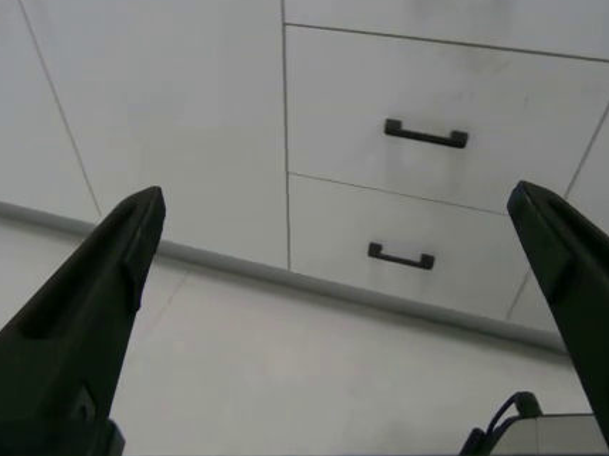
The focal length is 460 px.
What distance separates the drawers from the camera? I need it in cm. That's 56.1 centimeters.
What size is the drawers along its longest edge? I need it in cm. I'd say 36.2 centimeters.
